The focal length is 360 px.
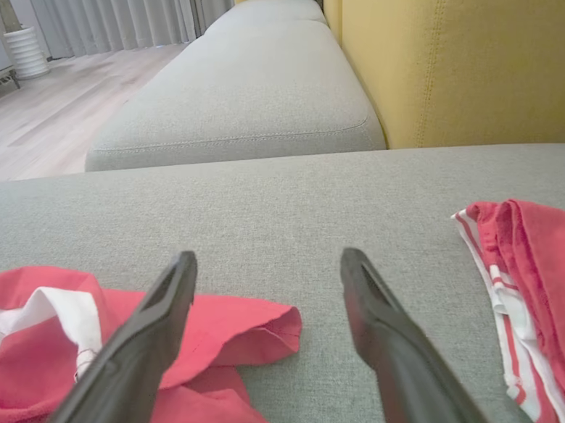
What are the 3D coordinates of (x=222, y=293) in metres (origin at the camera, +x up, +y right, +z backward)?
(-0.059, -0.043, -0.252)

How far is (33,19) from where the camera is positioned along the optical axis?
11.046 ft

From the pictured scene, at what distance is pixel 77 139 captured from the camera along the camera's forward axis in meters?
1.644

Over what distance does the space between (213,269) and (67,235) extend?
0.168m

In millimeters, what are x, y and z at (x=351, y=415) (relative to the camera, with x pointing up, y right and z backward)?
(-108, 36, -183)

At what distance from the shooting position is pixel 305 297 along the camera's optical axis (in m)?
0.245

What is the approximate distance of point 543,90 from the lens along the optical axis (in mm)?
493

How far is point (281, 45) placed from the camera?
3.482 feet

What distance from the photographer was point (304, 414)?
0.185 m

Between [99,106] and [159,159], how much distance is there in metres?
1.737

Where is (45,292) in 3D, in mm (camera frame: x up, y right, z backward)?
(-39, -115, -164)

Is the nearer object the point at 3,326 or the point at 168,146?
the point at 3,326

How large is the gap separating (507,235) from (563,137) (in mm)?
413

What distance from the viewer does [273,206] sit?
0.341m

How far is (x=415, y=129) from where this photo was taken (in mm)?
571

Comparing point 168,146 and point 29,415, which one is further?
point 168,146

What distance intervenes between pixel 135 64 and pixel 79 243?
3.064m

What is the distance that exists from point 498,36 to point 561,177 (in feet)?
0.697

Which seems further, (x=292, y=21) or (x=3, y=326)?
(x=292, y=21)

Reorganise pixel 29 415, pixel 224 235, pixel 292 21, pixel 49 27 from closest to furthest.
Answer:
pixel 29 415 < pixel 224 235 < pixel 292 21 < pixel 49 27

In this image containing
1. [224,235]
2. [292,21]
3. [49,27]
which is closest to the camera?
[224,235]

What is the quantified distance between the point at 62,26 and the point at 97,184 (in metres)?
4.045

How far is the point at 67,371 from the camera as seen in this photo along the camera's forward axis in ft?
0.565
